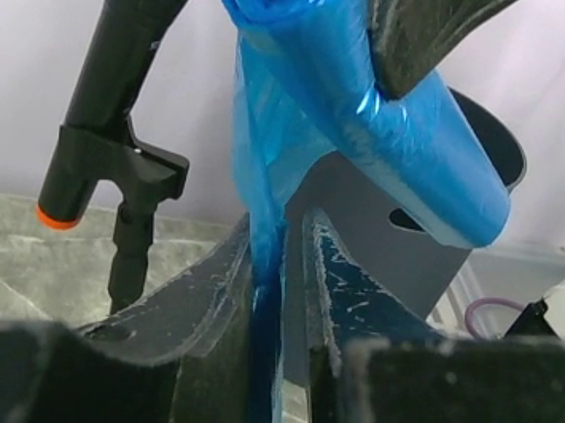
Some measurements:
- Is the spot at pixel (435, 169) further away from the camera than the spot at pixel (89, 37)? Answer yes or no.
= no
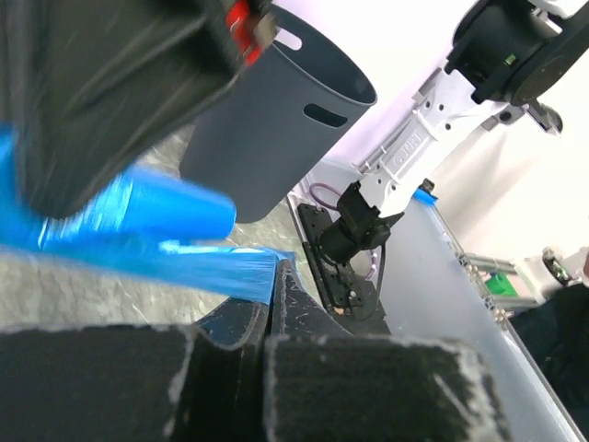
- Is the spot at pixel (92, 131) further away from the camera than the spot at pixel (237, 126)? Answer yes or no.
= no
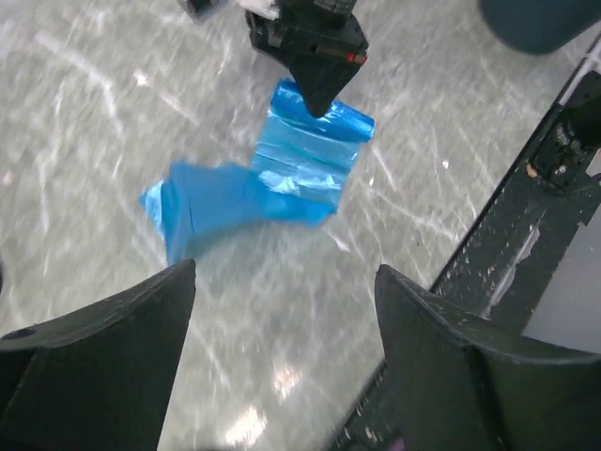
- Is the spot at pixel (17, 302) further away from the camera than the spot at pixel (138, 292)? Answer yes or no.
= yes
